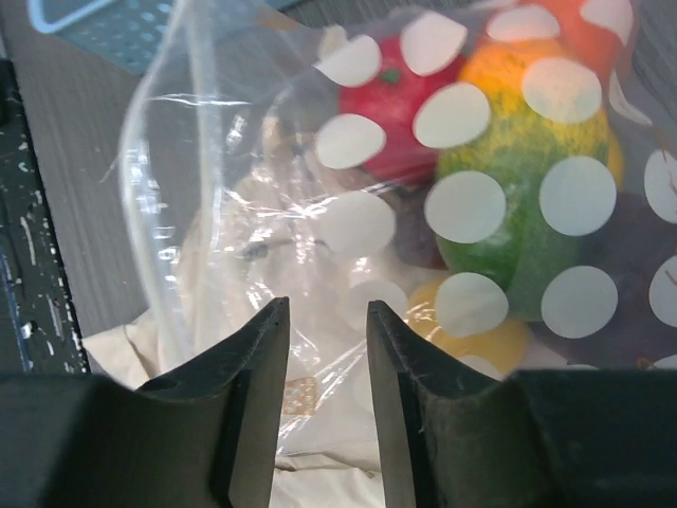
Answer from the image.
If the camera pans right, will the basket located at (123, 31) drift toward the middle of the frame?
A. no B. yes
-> A
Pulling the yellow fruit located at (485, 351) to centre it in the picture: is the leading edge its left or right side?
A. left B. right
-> A
